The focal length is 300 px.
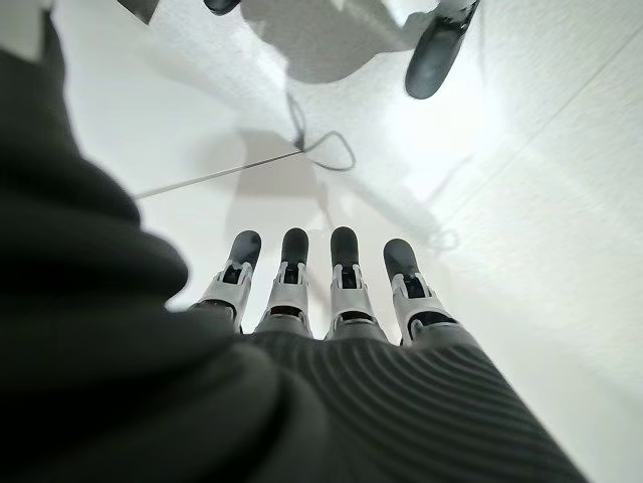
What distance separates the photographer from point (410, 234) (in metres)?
0.586

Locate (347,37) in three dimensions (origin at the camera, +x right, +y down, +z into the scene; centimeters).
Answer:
(8.3, -33.9, 48.9)

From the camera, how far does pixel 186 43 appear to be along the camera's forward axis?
1.823 ft

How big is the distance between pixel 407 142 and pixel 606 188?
0.328m

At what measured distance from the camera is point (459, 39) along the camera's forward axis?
43.4 centimetres

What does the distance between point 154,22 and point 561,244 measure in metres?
0.844

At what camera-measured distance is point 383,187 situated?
564 mm

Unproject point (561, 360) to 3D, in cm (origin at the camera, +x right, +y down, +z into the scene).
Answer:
(49.1, 21.5, 54.8)

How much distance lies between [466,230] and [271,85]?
1.478 ft

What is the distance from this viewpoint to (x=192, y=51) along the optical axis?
558 millimetres

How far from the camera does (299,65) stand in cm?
52.0

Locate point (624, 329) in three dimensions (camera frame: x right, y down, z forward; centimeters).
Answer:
(62.0, 16.1, 54.8)

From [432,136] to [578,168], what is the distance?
0.236 m

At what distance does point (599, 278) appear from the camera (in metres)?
0.531

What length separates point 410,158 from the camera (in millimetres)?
536

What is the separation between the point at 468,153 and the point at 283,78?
34.8cm

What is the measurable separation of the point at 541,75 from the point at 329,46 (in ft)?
1.085

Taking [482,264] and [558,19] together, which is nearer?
[558,19]

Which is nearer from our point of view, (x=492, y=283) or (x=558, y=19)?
(x=558, y=19)

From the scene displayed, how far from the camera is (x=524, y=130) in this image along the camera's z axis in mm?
480
